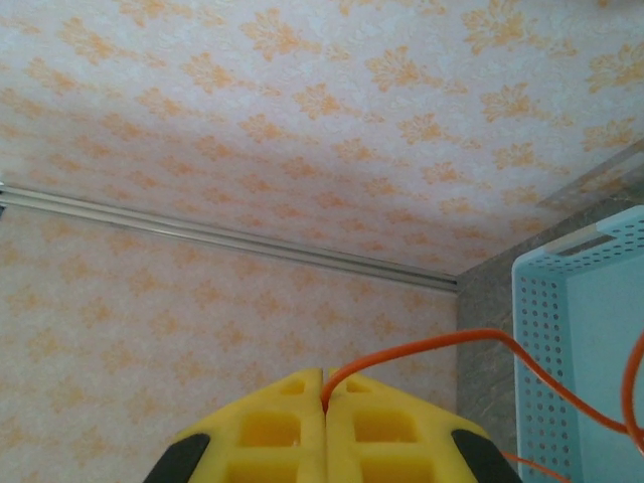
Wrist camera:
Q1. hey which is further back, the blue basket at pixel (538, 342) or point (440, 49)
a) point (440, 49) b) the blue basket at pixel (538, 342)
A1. b)

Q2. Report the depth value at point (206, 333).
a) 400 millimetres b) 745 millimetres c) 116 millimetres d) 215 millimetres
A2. b)

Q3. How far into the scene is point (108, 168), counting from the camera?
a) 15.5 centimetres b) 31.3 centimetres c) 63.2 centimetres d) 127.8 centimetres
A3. c)

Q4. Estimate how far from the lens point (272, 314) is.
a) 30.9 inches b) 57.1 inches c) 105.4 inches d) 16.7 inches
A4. a)

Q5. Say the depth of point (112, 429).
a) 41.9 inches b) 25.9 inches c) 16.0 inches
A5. b)

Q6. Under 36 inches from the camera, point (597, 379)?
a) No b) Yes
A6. b)

